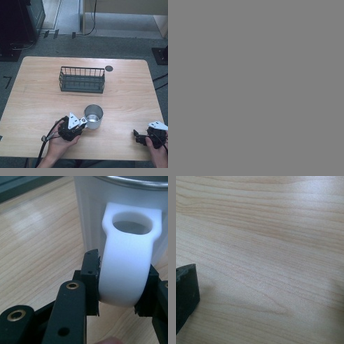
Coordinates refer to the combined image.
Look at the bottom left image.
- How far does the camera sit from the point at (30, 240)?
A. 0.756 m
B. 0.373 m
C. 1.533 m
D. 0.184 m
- D
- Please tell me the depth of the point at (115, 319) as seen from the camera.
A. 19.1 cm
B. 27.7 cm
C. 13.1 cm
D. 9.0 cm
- C
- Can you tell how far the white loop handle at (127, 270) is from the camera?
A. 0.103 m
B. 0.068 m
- B
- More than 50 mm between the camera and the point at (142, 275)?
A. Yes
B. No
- A
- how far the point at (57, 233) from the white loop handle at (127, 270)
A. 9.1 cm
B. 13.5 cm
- B
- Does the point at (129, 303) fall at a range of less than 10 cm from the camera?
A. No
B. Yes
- B
